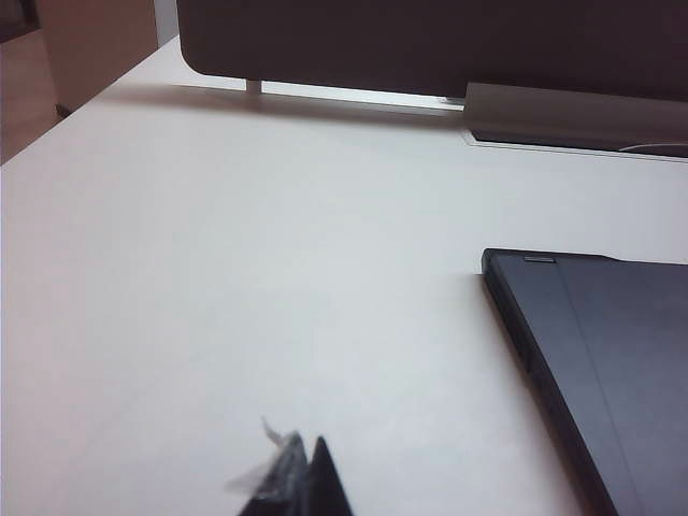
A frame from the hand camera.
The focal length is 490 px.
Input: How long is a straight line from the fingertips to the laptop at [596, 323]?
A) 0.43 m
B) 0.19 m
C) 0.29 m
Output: C)
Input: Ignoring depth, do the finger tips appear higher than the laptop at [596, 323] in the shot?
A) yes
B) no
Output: B)
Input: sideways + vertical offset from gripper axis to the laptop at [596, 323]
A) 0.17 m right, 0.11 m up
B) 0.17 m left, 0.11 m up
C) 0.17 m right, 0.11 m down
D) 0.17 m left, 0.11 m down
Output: C)
